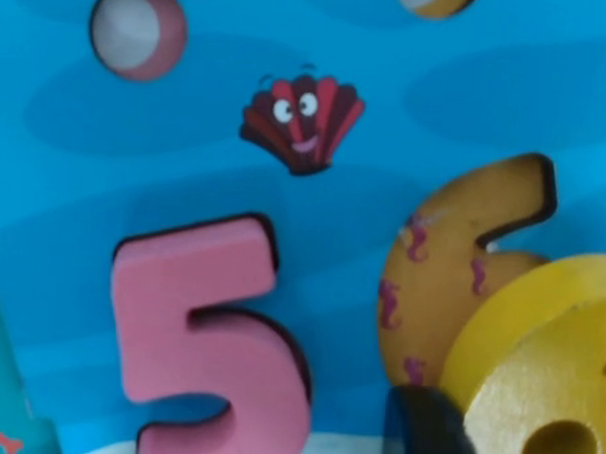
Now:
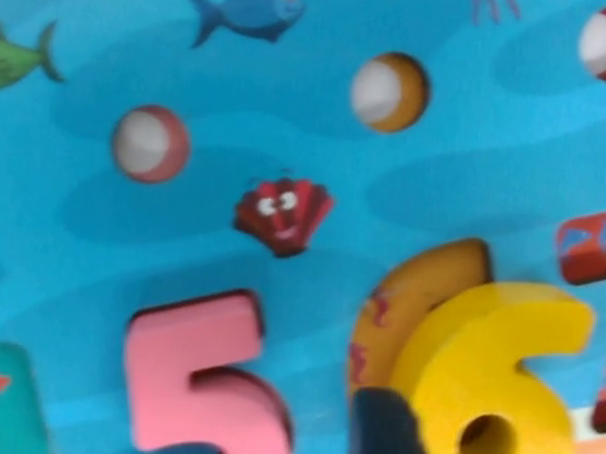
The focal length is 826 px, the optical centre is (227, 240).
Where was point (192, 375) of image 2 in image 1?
[192, 315]
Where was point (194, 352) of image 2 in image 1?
[193, 288]
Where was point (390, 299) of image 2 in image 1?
[428, 227]
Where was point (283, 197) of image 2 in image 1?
[303, 99]
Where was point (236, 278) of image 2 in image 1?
[244, 200]
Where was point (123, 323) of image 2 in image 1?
[108, 253]
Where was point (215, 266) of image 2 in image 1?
[219, 185]
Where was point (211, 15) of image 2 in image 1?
out of view
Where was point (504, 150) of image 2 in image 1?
[576, 43]
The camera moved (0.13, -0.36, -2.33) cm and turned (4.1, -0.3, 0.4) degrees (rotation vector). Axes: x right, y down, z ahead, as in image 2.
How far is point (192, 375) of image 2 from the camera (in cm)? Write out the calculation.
Match in image 1: (192, 315)
Lens distortion: small
Without the rotation = (192, 315) rotated by (-4.1, 0.3, -0.4) degrees = (197, 375)
Shift in x = 197 - 192 = 5 px, too small to triangulate
Depth: about 13.1 cm
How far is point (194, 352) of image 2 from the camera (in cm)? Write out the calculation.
Match in image 1: (193, 288)
Lens distortion: small
Without the rotation = (193, 288) rotated by (-4.1, 0.3, -0.4) degrees = (198, 348)
Shift in x = 198 - 194 = 4 px, too small to triangulate
Depth: about 12.9 cm
